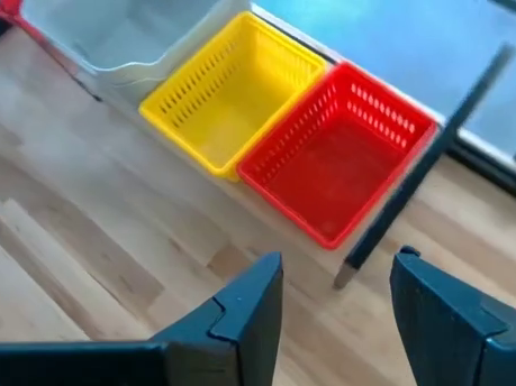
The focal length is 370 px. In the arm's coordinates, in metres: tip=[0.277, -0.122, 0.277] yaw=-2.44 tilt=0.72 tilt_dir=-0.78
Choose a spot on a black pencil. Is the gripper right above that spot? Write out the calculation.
Black pencil: at (422, 168)
Spot straight below the gripper: (337, 319)
Offset right in the picture ≈ 0.061 m
Offset up in the picture ≈ 0.090 m
Picture right, in the arm's axes = (cos(yaw), sin(yaw)) = (cos(-2.44), sin(-2.44)) = (-0.764, -0.645)
Picture up, in the arm's axes = (-sin(yaw), cos(yaw)) = (0.645, -0.764)
Move = offset right × picture right + offset up × picture up = 0.061 × (-0.764, -0.645) + 0.090 × (0.645, -0.764) = (0.011, -0.108) m
Target = tip + move = (0.277, -0.122) + (0.011, -0.108) = (0.288, -0.230) m
Length of the move = √(0.011² + (-0.108)²) = 0.109 m
Lined up (within 0.02 m)? 0.109 ≥ 0.02, so no
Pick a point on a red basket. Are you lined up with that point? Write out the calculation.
Red basket: at (337, 158)
Spot straight below the gripper: (337, 319)
Offset right in the picture ≈ 0.005 m
Offset up in the picture ≈ 0.166 m
Picture right, in the arm's axes = (cos(yaw), sin(yaw)) = (cos(-2.44), sin(-2.44)) = (-0.764, -0.645)
Picture up, in the arm's axes = (-sin(yaw), cos(yaw)) = (0.645, -0.764)
Move = offset right × picture right + offset up × picture up = 0.005 × (-0.764, -0.645) + 0.166 × (0.645, -0.764) = (0.103, -0.130) m
Target = tip + move = (0.277, -0.122) + (0.103, -0.130) = (0.380, -0.252) m
Length of the move = √(0.103² + (-0.130)²) = 0.166 m
Lined up (within 0.02 m)? 0.166 ≥ 0.02, so no
